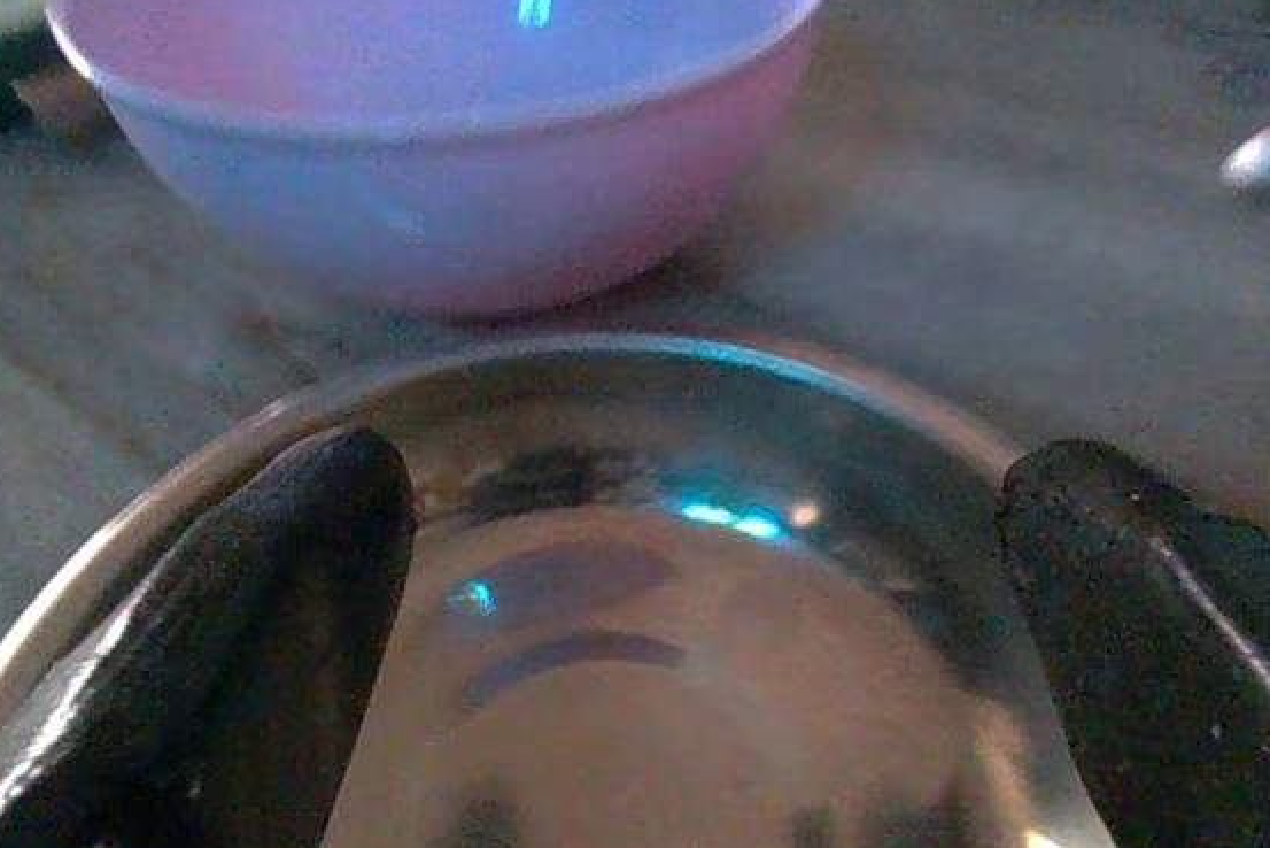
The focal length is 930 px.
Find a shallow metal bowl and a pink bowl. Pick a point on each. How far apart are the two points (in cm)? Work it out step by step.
Shallow metal bowl: at (708, 720), depth: about 13.5 cm
Pink bowl: at (499, 157), depth: about 14.5 cm
Difference in the image plane: about 9.1 cm
Depth difference = 14.5 - 13.5 = 1.0 cm
Distance = sqrt(difference in the image plane^2 + depth difference^2) = sqrt(9.1^2 + 1.0^2) = 9.2 cm
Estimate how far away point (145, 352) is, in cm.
20.2
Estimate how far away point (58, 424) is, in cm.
18.8
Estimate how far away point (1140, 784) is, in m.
0.074
